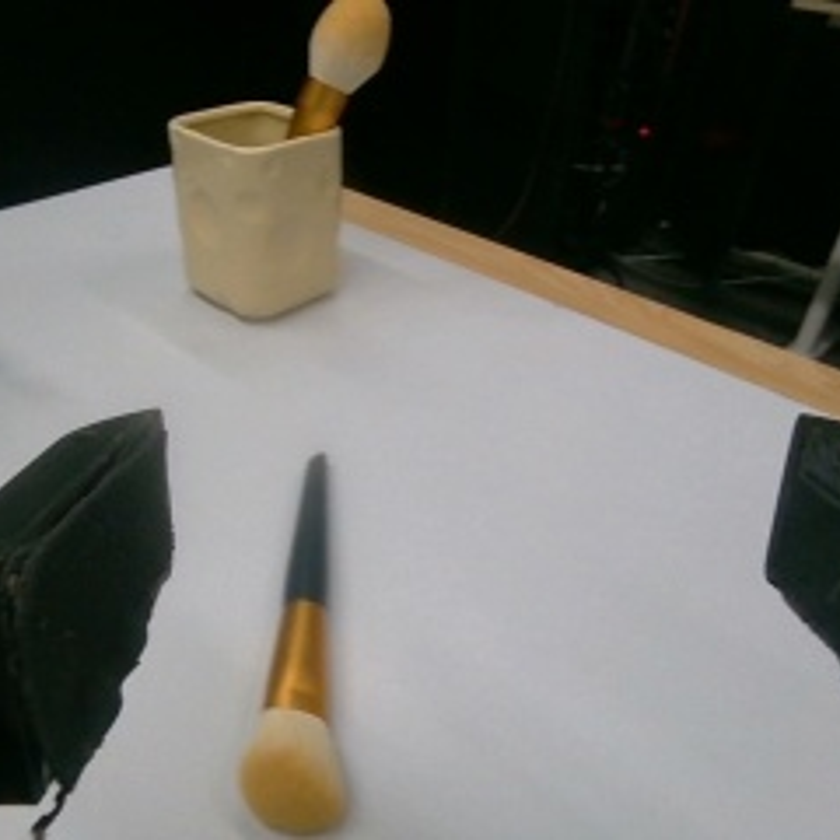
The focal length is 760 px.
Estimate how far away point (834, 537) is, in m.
0.08
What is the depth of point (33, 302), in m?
0.48
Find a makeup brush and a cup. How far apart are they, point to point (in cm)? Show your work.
Makeup brush: at (341, 36), depth ≈ 40.8 cm
Cup: at (257, 183), depth ≈ 41.6 cm
Gap across the image ≈ 9.0 cm
Depth gap = 41.6 - 40.8 = 0.8 cm
Distance = √(gap across the image² + depth gap²) = √(9.0² + 0.8²) = 9.0 cm
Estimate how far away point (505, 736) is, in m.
0.26
